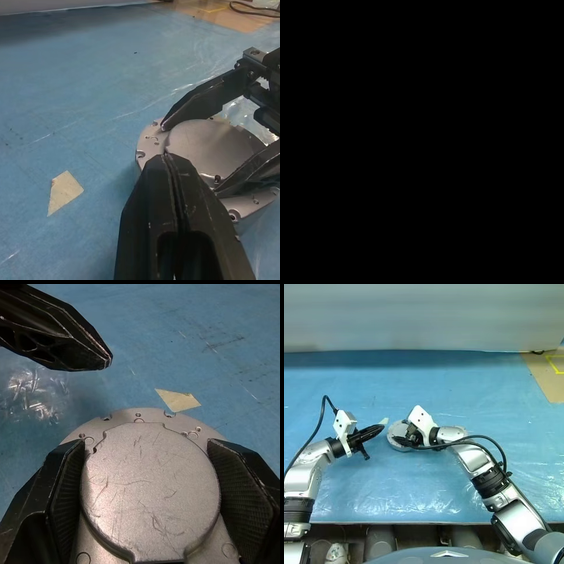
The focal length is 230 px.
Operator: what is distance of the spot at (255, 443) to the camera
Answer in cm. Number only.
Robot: 16.3
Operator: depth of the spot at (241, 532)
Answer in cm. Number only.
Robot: 7.3
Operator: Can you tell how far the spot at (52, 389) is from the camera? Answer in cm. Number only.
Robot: 18.7
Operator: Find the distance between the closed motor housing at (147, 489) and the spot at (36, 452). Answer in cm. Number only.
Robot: 9.9
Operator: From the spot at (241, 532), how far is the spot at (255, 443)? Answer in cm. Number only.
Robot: 10.3
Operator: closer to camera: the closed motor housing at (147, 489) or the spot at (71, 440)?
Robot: closed motor housing at (147, 489)
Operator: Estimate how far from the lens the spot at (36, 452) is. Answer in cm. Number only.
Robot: 14.9
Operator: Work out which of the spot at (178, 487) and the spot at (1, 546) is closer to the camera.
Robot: spot at (1, 546)
